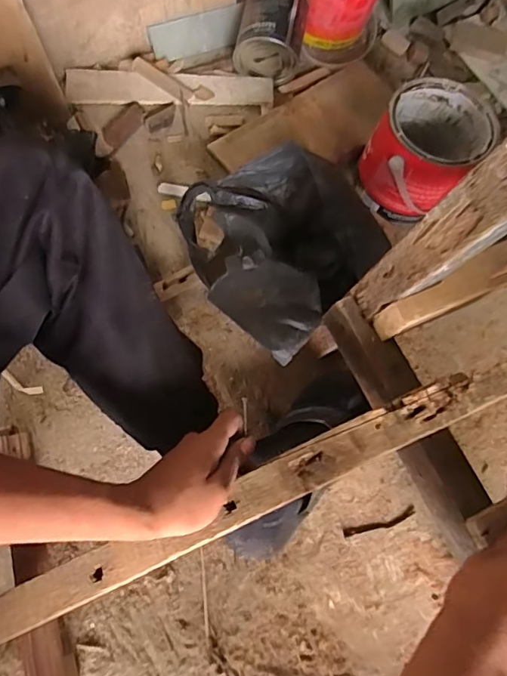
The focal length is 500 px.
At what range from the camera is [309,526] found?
2.184 ft

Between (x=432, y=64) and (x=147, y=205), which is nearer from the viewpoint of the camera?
(x=147, y=205)

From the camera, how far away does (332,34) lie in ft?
2.764

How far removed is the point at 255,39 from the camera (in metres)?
0.748

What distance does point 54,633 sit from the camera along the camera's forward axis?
54.0cm

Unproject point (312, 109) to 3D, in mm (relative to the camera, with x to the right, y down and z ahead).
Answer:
(100, -392, 817)

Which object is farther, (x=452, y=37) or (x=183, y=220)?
(x=452, y=37)

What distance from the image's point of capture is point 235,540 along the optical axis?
0.590 m

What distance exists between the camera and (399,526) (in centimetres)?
68.0

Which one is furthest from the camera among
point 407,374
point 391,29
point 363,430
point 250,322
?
point 391,29

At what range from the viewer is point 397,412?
45.9cm

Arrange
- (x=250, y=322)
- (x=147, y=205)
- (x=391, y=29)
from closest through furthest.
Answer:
(x=250, y=322), (x=147, y=205), (x=391, y=29)

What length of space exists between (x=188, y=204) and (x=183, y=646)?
1.786 feet

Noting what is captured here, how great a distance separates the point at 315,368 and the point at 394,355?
0.594ft

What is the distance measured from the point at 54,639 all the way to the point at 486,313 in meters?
0.699

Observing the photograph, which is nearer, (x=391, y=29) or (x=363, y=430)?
(x=363, y=430)

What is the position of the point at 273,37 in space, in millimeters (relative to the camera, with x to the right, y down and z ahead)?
(33, -477, 739)

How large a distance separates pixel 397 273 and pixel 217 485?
0.794ft

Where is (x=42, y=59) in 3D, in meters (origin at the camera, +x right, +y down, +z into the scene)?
(-0.317, -0.419, 0.680)

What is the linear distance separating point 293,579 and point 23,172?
567mm

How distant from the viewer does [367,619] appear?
0.658m

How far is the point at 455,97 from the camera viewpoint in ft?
2.348

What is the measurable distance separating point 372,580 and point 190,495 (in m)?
0.339
